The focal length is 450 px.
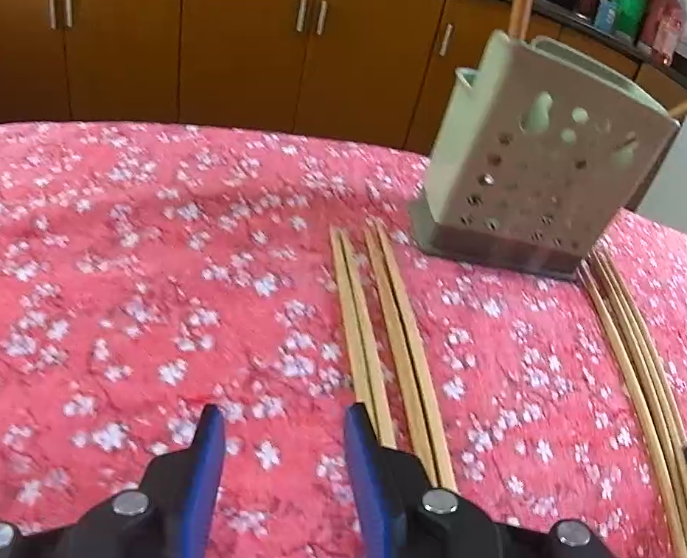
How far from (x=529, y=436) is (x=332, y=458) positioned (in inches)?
3.95

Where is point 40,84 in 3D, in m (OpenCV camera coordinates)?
(-0.966, -0.669, 1.148)

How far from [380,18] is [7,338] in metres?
1.32

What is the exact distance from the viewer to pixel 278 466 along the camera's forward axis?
163mm

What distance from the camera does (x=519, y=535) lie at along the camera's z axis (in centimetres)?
7.4

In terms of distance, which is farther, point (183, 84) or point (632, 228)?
point (183, 84)

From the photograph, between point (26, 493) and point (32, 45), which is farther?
point (32, 45)

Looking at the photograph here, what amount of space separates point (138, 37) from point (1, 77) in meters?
0.53

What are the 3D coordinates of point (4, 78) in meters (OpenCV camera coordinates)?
(-1.103, -0.708, 1.093)

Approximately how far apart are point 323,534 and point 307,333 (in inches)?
3.75

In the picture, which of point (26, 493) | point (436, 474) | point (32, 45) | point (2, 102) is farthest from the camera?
point (2, 102)

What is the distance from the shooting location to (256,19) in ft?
3.78

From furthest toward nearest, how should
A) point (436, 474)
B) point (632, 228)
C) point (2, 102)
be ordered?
point (2, 102)
point (632, 228)
point (436, 474)

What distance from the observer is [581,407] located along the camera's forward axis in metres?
0.22

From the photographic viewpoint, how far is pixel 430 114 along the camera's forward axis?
1.43 meters

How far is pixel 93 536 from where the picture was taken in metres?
0.06

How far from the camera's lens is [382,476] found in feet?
0.29

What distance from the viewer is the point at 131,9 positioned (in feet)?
3.46

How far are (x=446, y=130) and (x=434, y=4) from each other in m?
1.18

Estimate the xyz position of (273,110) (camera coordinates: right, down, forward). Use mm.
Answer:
(-213, -543, 1370)

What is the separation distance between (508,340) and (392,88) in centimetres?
128.5

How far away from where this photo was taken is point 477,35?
1231 millimetres

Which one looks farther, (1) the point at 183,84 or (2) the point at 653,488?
(1) the point at 183,84
